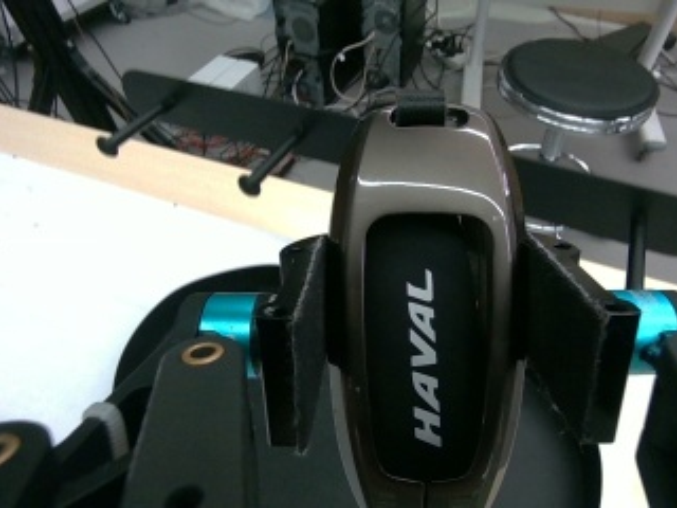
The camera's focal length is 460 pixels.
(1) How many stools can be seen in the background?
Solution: Just one
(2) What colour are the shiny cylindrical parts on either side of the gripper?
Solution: Bright turquoise blue
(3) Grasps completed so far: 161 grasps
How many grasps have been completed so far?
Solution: So far, 161 grasps have been completed.
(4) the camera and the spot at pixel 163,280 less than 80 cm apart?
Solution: Yes.
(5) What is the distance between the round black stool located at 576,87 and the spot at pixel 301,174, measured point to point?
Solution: 92.4 cm.
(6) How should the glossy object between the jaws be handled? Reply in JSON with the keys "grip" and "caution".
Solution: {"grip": "hold it gently by its two sides", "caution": "avoid scratching the glossy surface or squeezing too hard"}
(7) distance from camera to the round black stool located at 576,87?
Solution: 87.4 cm.
